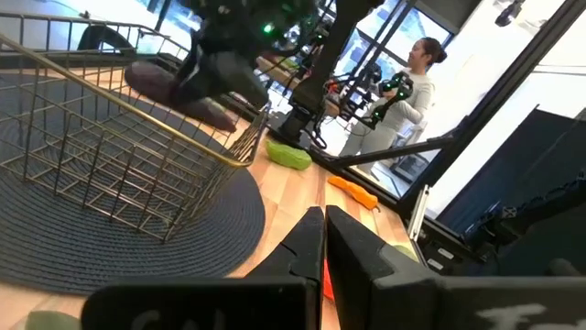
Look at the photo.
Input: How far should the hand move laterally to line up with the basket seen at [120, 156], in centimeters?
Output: 22.8 centimeters to the left
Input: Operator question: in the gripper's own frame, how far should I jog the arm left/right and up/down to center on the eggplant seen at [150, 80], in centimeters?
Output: 17.1 centimeters to the left, 3.5 centimeters up
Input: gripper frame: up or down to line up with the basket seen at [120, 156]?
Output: down
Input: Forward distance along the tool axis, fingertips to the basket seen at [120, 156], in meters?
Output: 0.249 meters
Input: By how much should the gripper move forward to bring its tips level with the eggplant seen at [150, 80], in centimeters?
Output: 24.1 centimeters
